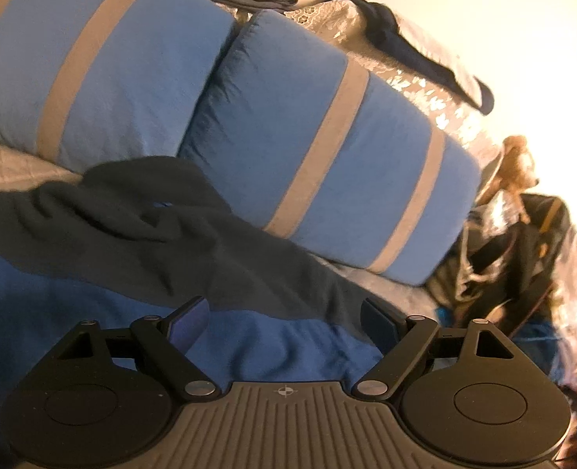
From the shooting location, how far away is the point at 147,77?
29.9 centimetres

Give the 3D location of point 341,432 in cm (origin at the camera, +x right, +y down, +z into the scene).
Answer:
(1.0, 3.8, 4.6)

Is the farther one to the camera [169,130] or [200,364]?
[169,130]

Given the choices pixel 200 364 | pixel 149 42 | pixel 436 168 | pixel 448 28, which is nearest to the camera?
pixel 200 364

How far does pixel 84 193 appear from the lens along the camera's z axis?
0.771 ft

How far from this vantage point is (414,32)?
424 mm

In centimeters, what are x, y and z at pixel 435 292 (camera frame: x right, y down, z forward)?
(35.2, 13.9, 61.5)

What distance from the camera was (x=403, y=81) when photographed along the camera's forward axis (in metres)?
0.523

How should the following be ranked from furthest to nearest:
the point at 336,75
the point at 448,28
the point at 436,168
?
the point at 448,28, the point at 436,168, the point at 336,75

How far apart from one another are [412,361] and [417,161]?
0.487 m

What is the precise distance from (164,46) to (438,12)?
2.577 ft

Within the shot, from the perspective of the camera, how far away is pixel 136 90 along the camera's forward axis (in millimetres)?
298

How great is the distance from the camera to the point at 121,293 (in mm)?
230

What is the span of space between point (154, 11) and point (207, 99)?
0.158 m

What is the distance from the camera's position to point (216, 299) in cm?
27.9

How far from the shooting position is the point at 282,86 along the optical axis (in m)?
0.368

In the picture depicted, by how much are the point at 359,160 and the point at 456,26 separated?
0.682m

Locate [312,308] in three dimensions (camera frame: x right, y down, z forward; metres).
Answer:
(0.033, 0.101, 0.379)

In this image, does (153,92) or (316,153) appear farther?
(316,153)

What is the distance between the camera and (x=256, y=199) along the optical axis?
0.419 m

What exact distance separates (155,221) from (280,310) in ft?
0.572

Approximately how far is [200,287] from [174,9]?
0.370 m

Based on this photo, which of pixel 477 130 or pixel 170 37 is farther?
pixel 477 130
